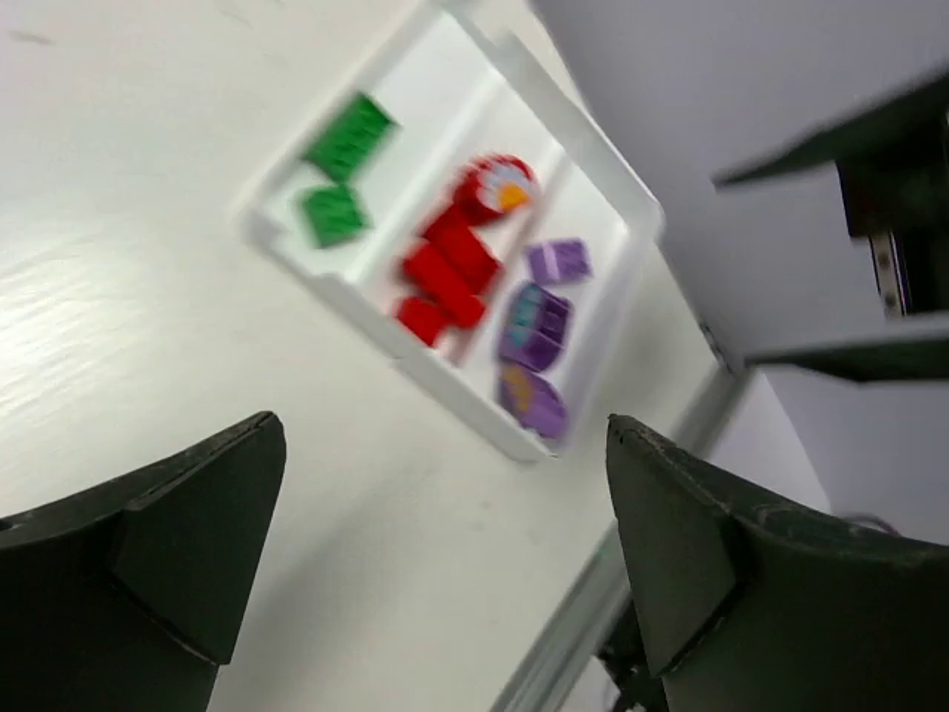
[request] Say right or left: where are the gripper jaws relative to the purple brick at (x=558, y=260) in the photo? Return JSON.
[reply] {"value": "left"}
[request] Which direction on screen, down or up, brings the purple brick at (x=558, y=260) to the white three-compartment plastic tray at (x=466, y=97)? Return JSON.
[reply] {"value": "up"}
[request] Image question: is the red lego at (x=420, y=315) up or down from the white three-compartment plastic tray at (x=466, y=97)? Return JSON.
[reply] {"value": "down"}
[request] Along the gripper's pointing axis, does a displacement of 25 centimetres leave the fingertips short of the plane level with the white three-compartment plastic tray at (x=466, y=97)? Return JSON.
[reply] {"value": true}
